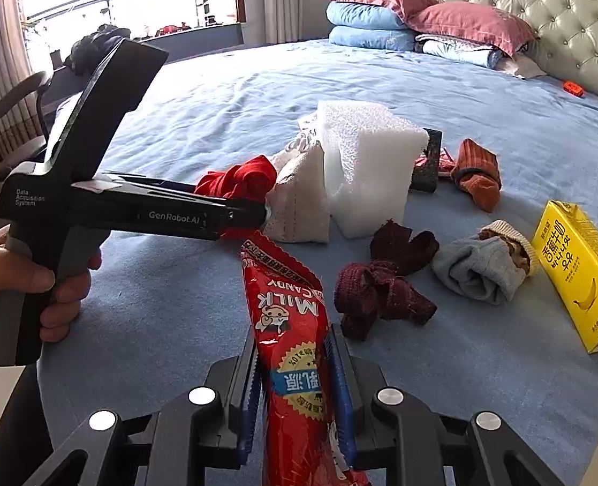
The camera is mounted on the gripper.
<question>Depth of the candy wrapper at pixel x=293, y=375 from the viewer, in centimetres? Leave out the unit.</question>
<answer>9.5</answer>
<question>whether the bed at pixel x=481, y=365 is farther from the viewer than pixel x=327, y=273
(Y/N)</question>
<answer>N.</answer>
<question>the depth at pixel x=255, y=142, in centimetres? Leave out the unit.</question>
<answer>41.2</answer>
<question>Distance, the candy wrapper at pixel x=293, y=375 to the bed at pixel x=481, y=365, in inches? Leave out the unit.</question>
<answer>4.9</answer>
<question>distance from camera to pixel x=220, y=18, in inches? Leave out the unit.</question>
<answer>88.5</answer>
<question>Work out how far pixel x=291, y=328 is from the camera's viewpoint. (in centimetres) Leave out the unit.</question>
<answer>10.3</answer>
